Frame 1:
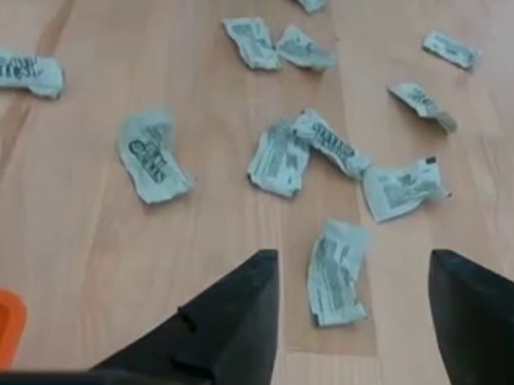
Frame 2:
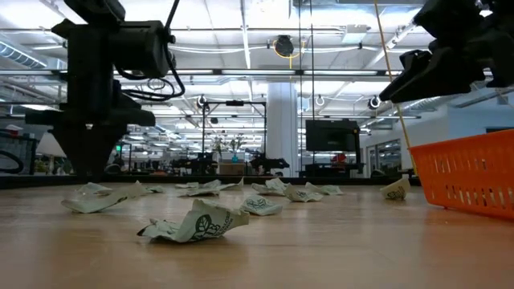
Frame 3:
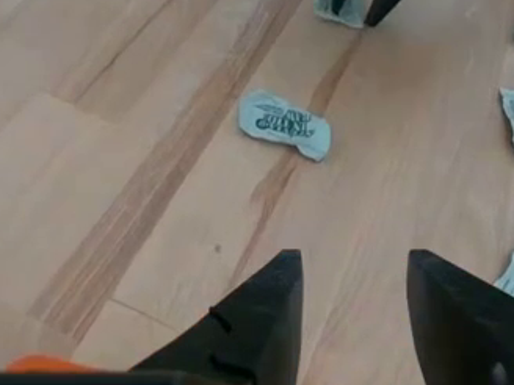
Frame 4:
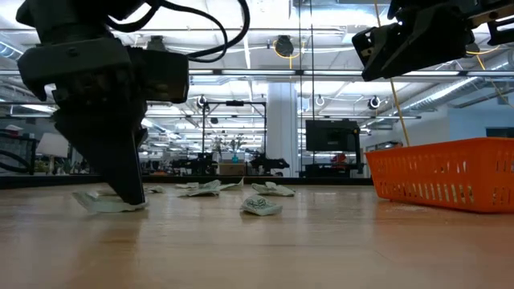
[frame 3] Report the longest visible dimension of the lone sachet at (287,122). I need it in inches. 2 inches.
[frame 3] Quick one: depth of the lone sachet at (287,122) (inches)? 11 inches.
